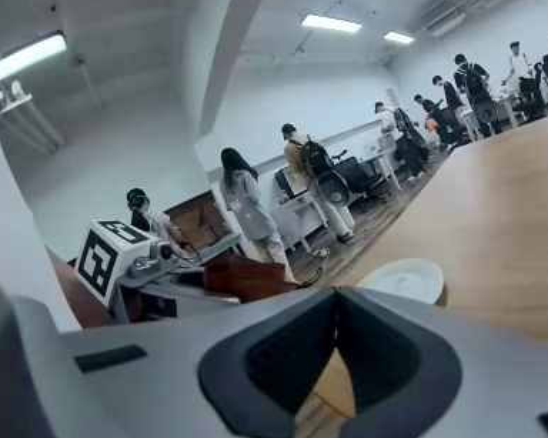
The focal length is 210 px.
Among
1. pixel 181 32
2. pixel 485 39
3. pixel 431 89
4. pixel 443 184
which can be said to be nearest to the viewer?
pixel 443 184

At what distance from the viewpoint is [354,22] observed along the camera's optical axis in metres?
2.276

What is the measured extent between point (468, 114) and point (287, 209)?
3484 millimetres

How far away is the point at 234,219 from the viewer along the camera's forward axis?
2.971 m

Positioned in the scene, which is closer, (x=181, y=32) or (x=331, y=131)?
(x=181, y=32)

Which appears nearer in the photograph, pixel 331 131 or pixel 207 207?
pixel 207 207

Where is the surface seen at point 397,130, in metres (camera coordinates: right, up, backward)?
(1.950, 1.428, -2.905)

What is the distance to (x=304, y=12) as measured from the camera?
228.6 centimetres

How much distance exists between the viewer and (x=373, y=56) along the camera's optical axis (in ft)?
13.044

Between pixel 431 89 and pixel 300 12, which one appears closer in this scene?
pixel 300 12

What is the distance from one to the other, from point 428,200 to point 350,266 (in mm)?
1673

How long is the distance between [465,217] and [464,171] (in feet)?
1.055

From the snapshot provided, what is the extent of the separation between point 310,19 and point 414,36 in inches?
133.78

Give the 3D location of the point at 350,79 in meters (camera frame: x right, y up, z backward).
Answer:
(1.513, 3.017, -3.849)

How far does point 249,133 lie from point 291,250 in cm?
189.1

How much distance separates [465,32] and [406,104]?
2.388m

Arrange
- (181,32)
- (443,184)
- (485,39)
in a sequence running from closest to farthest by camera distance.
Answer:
(443,184)
(181,32)
(485,39)

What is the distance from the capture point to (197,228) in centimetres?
279.8

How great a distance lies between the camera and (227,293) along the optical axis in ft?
0.736

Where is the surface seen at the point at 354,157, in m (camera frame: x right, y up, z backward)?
(1.427, 1.105, -3.594)

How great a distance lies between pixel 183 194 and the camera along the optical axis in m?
2.794

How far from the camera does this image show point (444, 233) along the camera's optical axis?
330 mm

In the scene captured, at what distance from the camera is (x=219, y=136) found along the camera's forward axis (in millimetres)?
2850
